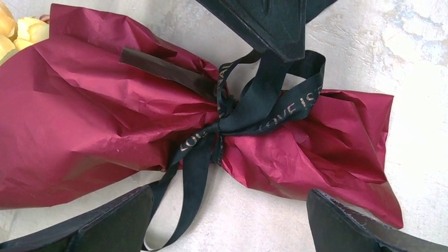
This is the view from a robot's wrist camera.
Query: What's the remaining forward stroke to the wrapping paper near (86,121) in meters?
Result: About 0.066 meters
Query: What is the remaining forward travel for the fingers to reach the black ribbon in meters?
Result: About 0.080 meters
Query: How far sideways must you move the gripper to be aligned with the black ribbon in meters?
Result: Right by 0.016 meters
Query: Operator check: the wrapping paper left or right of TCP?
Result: Left
